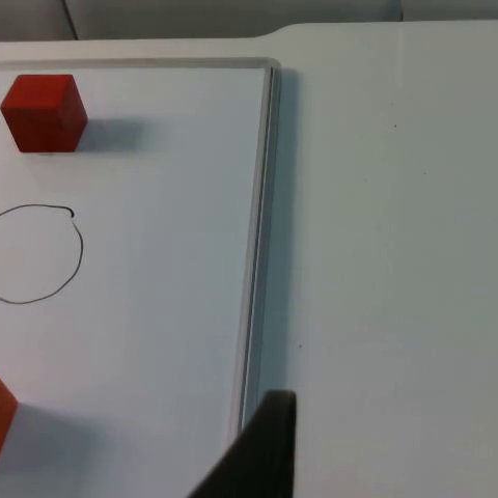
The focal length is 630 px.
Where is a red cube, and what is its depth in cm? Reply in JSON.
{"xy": [45, 113], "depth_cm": 54.4}
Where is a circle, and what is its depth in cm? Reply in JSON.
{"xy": [31, 254], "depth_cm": 49.8}
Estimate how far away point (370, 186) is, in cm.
55.1
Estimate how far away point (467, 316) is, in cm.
45.8
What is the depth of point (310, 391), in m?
0.42
